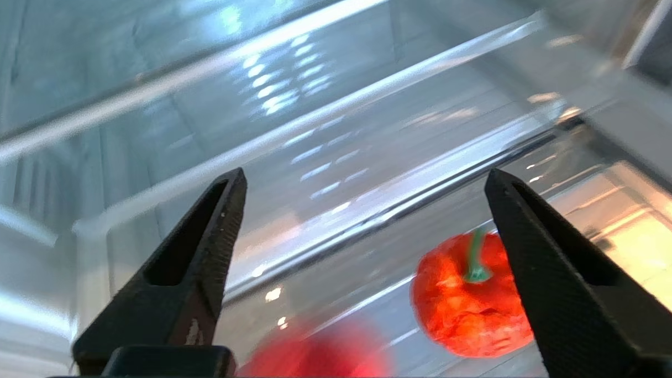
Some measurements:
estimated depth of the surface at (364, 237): 34.0 cm
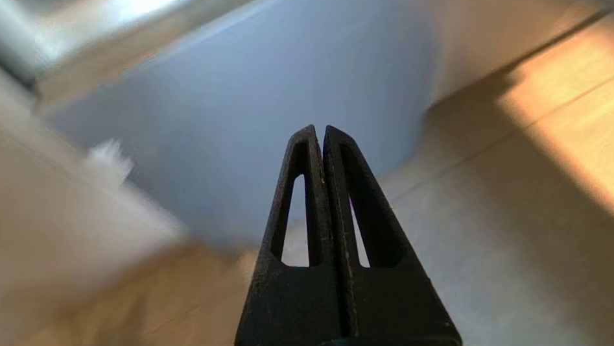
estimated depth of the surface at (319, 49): 59.7 cm
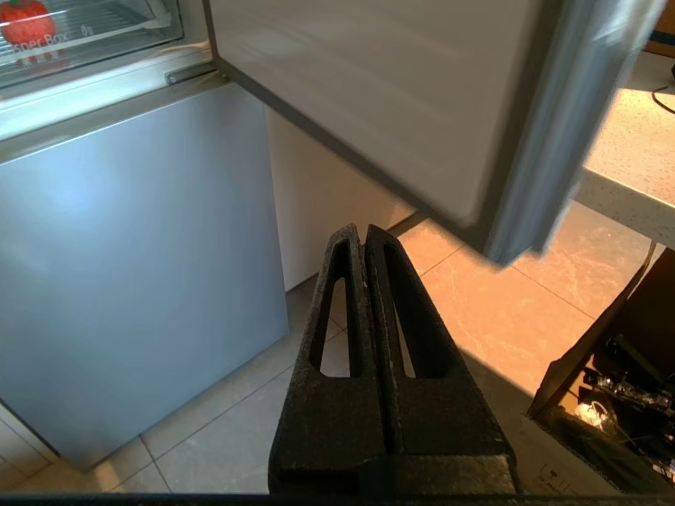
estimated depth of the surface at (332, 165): 112.7 cm
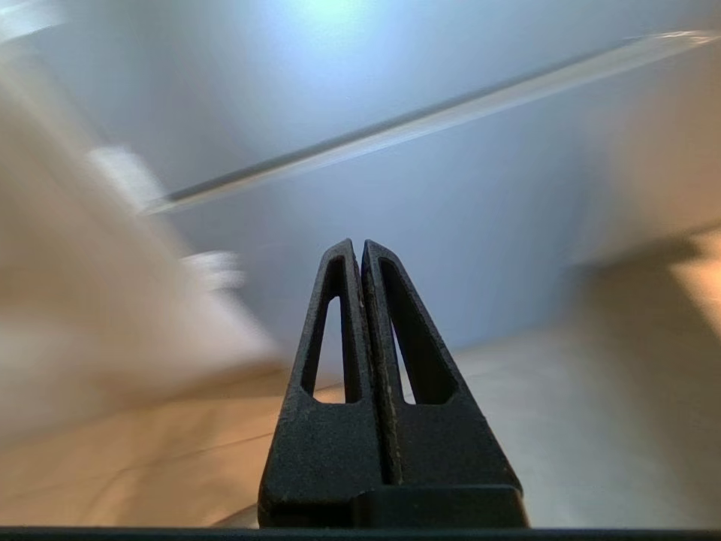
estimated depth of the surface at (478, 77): 47.8 cm
